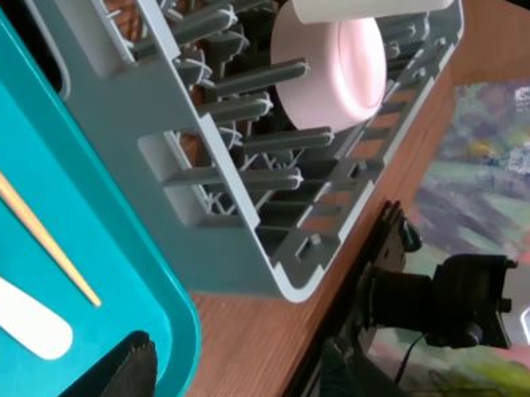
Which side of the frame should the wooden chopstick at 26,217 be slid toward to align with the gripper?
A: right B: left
A
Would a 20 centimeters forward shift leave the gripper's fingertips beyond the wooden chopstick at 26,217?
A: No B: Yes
B
